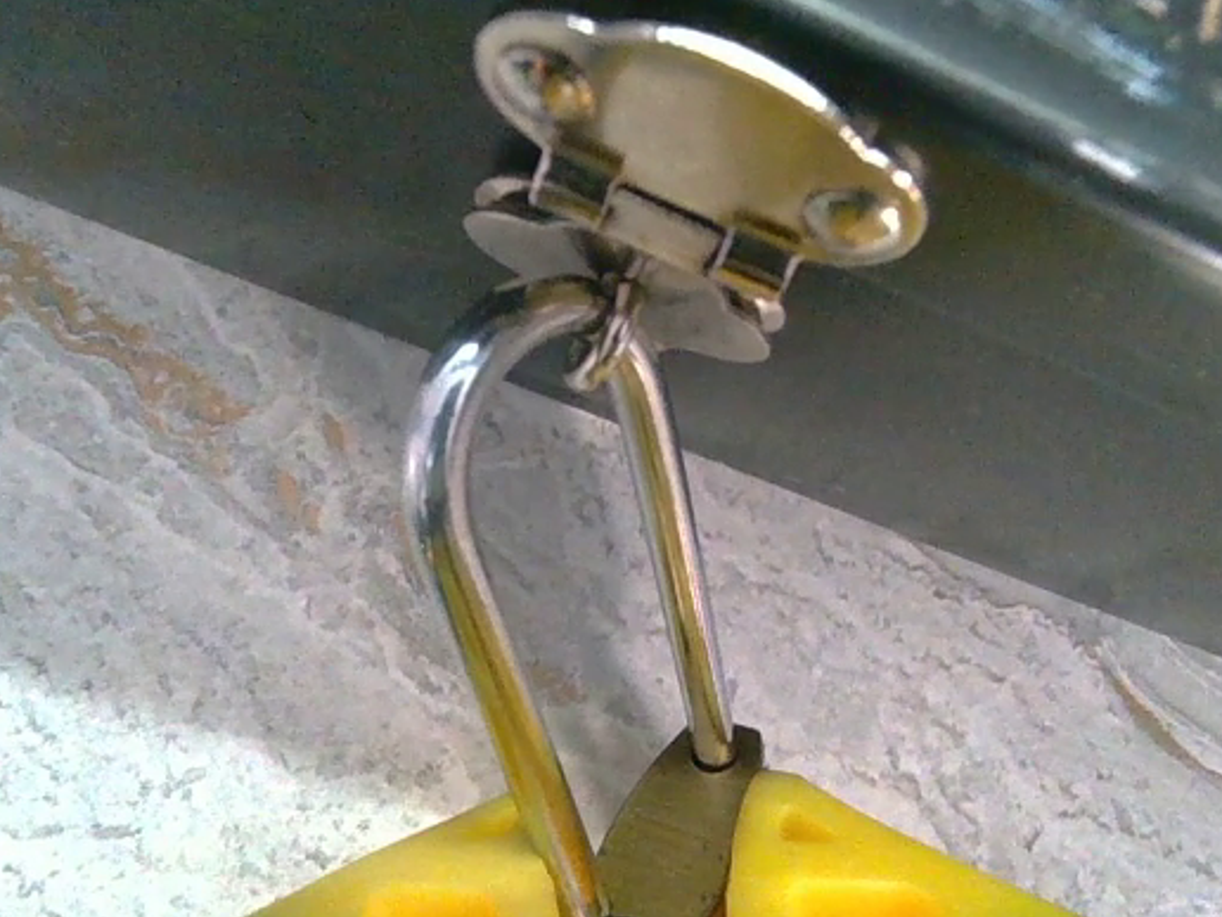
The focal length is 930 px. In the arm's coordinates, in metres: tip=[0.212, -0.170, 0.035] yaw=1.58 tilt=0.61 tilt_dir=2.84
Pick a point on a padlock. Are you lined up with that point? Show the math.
Padlock: pixel (678, 823)
Spot straight below the gripper: (642, 846)
Gap right in the picture: about 0.003 m
Gap up in the picture: about 0.003 m
Picture right, in the arm's axes = (cos(yaw), sin(yaw)) = (cos(1.58), sin(1.58)) = (-0.009, 1.000)
Picture up, in the arm's axes = (-sin(yaw), cos(yaw)) = (-1.000, -0.009)
Move = gap right * picture right + gap up * picture up = 0.003 * (-0.009, 1.000) + 0.003 * (-1.000, -0.009) = (-0.003, 0.003) m
New position = tip + move = (0.212, -0.170) + (-0.003, 0.003) = (0.209, -0.167) m
Distance to move = sqrt((-0.003)^2 + 0.003^2) = 0.004 m
Lined up (within 0.02 m)? 0.004 < 0.02, so yes
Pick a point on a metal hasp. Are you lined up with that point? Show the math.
Metal hasp: pixel (692, 150)
Spot straight below the gripper: (642, 846)
Gap right in the picture: about -0.007 m (as if seen from straight overhead; perspective puts the point's pixel right of the landing spot)
Gap up in the picture: about 0.049 m
Picture right, in the arm's axes = (cos(yaw), sin(yaw)) = (cos(1.58), sin(1.58)) = (-0.009, 1.000)
Picture up, in the arm's axes = (-sin(yaw), cos(yaw)) = (-1.000, -0.009)
Move = gap right * picture right + gap up * picture up = -0.007 * (-0.009, 1.000) + 0.049 * (-1.000, -0.009) = (-0.049, -0.007) m
New position = tip + move = (0.212, -0.170) + (-0.049, -0.007) = (0.163, -0.177) m
Distance to move = sqrt((-0.049)^2 + (-0.007)^2) = 0.049 m
Lined up (within 0.02 m)? 0.049 >= 0.02, so no
